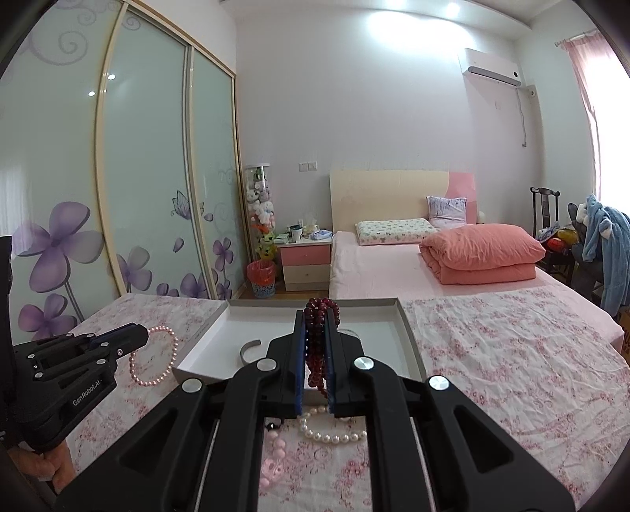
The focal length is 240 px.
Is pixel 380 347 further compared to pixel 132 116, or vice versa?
pixel 132 116

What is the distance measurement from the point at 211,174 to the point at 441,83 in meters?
2.437

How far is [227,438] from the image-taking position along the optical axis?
4.6 cm

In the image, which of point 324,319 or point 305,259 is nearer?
point 324,319

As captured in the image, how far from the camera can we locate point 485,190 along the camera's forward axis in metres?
2.070

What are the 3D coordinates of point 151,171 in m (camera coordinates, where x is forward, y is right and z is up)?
(1.102, -0.930, 0.478)

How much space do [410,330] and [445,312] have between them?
13.8 cm

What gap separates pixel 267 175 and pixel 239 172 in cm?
29.7

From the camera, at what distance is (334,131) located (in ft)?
6.918

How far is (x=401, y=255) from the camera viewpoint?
1.586m

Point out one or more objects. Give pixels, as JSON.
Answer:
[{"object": "pink pearl bracelet", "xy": [154, 357]}]

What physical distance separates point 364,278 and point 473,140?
202.6cm

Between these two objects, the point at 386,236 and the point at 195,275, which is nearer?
the point at 195,275

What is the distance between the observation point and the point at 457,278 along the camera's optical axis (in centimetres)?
109.7

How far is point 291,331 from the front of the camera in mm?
398

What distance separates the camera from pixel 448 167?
6.780 ft

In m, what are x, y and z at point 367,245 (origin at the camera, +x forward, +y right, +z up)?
(1.858, 0.409, 0.081)

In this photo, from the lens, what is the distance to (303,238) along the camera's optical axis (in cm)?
215.9
